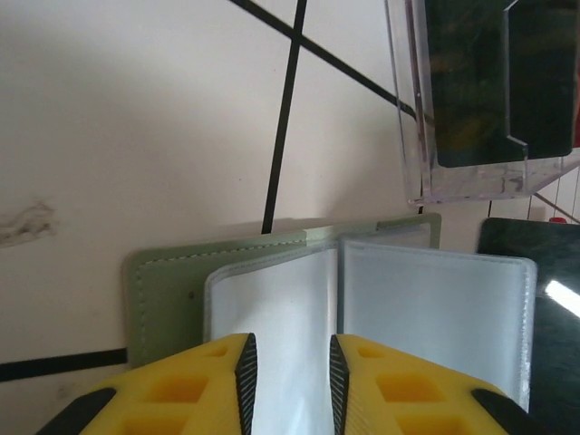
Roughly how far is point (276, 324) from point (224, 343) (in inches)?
1.42

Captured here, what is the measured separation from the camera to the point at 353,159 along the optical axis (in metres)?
0.143

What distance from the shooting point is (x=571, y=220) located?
0.454m

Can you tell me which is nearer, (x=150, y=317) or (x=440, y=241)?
(x=150, y=317)

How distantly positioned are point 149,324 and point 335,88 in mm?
101

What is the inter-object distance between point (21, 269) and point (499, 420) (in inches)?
3.61

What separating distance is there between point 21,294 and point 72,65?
0.162 ft

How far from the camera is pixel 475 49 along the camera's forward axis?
0.144 metres

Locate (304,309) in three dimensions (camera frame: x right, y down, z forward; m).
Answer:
(0.006, 0.031, 0.125)

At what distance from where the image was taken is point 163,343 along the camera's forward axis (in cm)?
9.4

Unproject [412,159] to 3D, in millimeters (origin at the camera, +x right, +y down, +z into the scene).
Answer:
(59, -29, 170)

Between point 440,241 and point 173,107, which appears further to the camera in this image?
point 440,241

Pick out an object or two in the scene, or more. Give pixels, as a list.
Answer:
- clear plastic box (480,101)

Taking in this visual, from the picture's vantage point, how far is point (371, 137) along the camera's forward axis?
0.149m

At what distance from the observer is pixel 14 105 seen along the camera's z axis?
0.229ft

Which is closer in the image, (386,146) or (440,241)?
(386,146)

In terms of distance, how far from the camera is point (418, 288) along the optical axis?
0.387 ft

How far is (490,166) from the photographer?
17.0 cm
